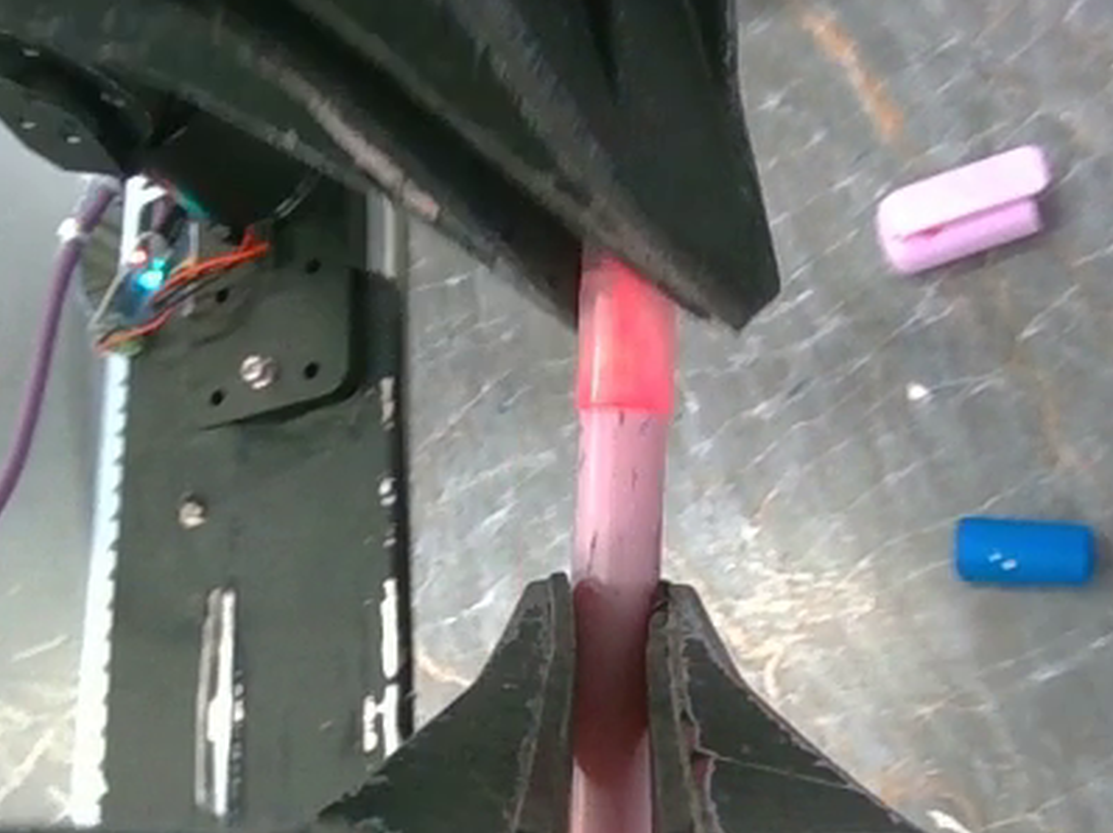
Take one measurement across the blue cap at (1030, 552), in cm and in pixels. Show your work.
Physical span ~ 3.2 cm
Opposite edges: (954, 552), (1097, 552)
Apparent span = 1097 - 954 = 143 px
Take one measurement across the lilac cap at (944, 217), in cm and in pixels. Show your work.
Physical span ~ 4.4 cm
Opposite edges: (883, 238), (1050, 182)
Apparent span = sqrt((1050 - 883)**2 + (238 - 182)**2) = 176 px
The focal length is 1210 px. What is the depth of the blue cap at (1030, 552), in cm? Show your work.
Depth = focal length * physical span / apparent span = 1210 * 3.2 / 143 = 27.1 cm
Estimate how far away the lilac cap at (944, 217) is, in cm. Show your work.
Depth = focal length * physical span / apparent span = 1210 * 4.4 / 176 = 30.2 cm
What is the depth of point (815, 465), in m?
0.329
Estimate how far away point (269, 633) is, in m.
0.387
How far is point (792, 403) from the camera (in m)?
0.337
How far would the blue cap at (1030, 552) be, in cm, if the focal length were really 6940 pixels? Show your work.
Depth = focal length * physical span / apparent span = 6940 * 3.2 / 143 = 155.3 cm
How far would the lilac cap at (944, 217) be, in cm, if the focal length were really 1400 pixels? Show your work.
Depth = focal length * physical span / apparent span = 1400 * 4.4 / 176 = 35.0 cm
